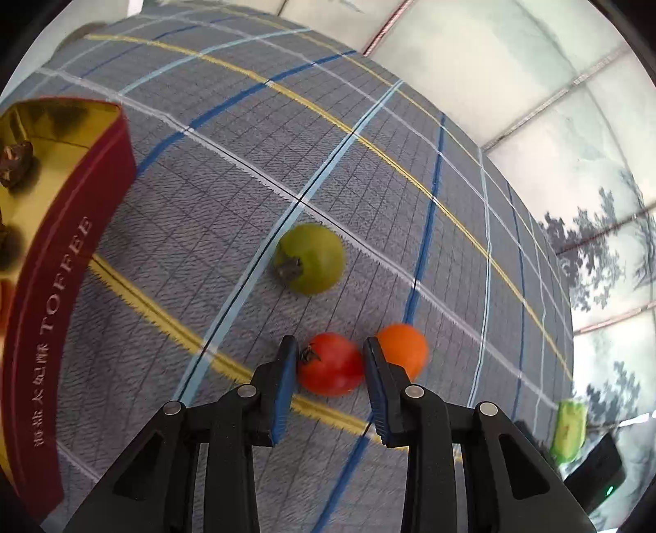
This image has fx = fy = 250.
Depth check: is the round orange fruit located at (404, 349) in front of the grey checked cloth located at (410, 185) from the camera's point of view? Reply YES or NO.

YES.

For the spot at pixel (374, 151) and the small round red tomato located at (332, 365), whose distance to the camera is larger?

The spot at pixel (374, 151) is farther.

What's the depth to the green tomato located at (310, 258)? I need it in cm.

It's 11.6 cm away.

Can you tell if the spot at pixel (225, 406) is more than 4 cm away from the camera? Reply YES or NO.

YES.

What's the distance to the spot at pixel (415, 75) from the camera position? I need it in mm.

The camera is 542 mm from the spot at pixel (415, 75).

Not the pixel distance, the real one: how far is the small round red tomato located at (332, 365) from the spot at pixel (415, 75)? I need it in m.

Around 0.818 m, point to point.

